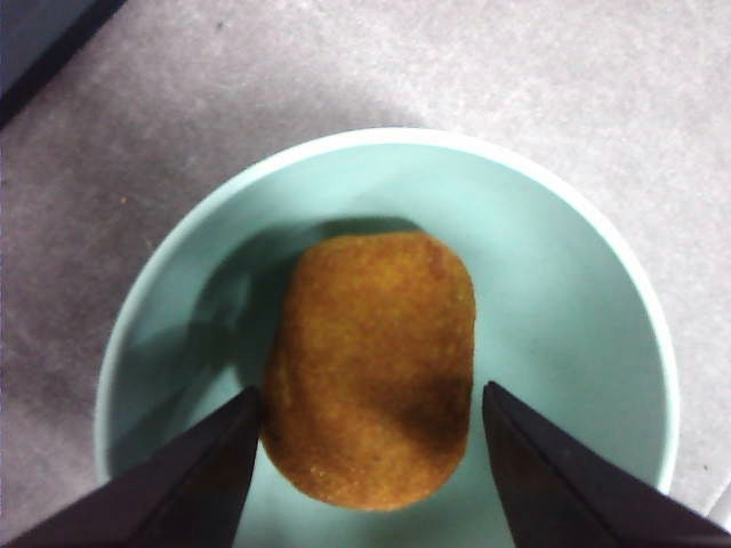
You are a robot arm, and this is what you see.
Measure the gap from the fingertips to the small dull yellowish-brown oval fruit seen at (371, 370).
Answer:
13 millimeters.
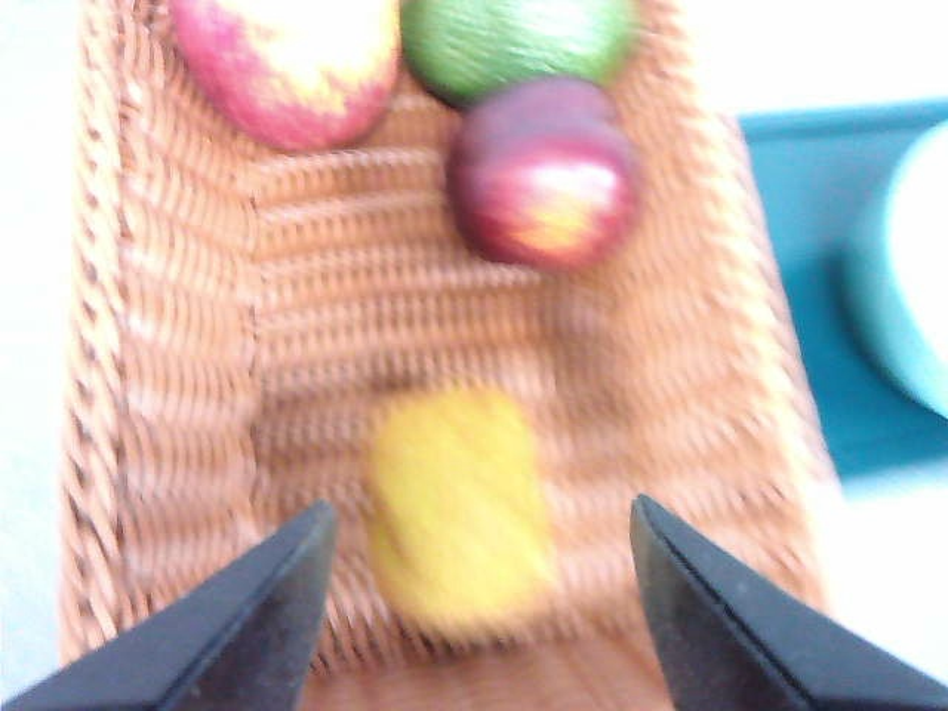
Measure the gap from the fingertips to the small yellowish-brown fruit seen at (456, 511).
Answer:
57 millimeters.
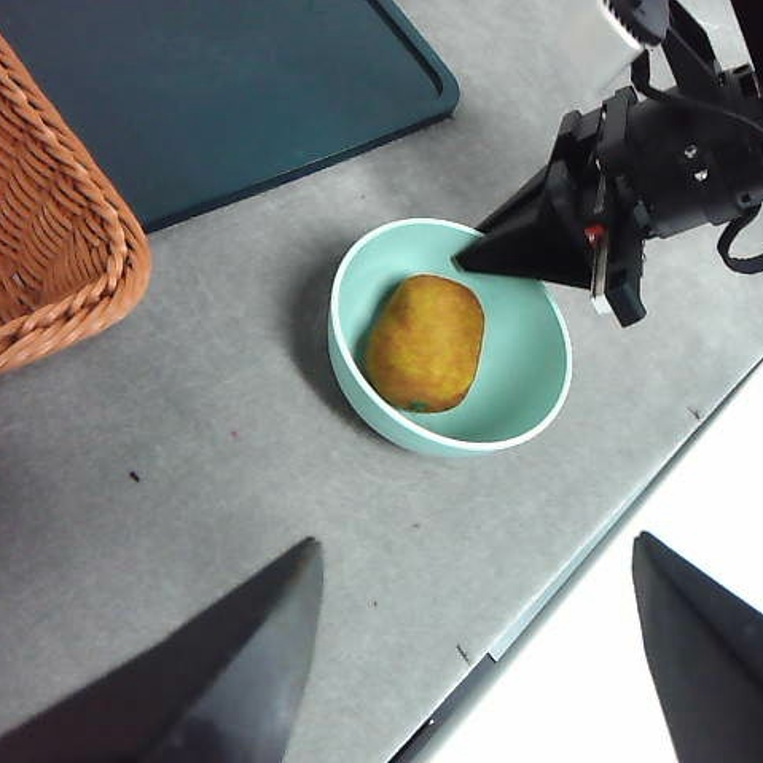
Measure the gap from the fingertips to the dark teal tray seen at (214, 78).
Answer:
364 millimeters.
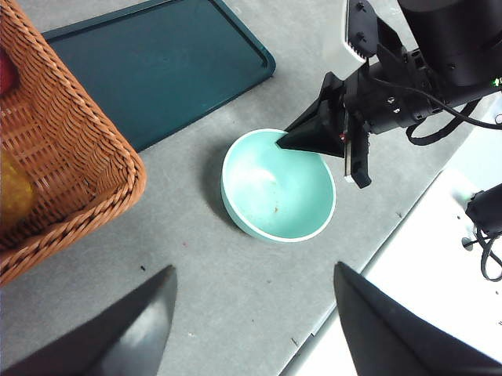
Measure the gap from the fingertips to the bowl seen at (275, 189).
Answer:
287 millimeters.
